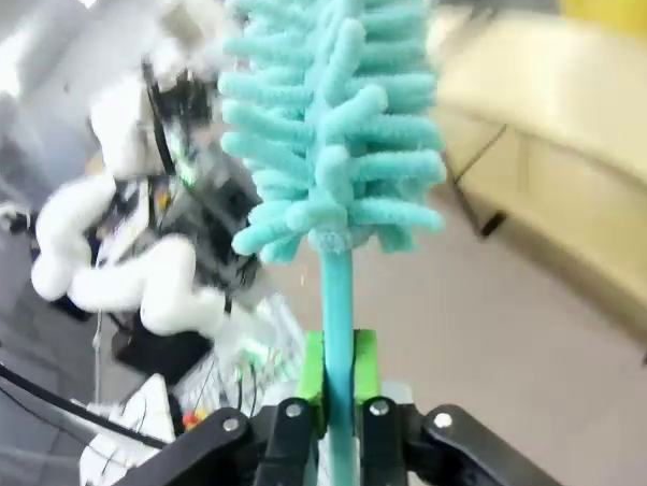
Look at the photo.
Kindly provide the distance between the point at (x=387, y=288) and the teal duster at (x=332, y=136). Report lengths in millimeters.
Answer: Roughly 706 mm
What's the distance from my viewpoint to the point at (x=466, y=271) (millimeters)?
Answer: Roughly 691 mm
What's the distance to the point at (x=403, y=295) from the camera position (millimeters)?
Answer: Roughly 746 mm
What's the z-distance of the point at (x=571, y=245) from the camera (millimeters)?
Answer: Roughly 425 mm
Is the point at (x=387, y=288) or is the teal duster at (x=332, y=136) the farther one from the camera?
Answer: The point at (x=387, y=288)
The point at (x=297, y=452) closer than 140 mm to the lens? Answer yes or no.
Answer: Yes
